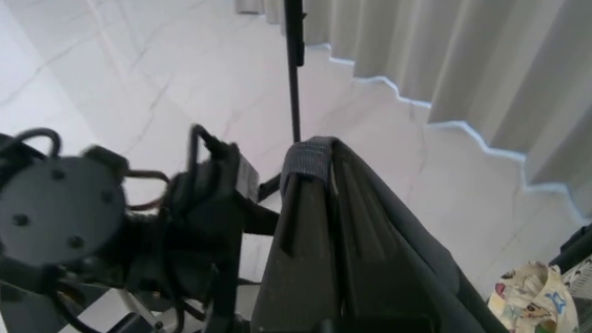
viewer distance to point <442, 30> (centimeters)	118.2
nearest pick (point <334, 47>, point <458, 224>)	point <458, 224>
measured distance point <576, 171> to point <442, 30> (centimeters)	62.9
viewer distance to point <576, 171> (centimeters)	106.0
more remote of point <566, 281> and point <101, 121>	point <101, 121>
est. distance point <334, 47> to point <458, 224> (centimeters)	98.9
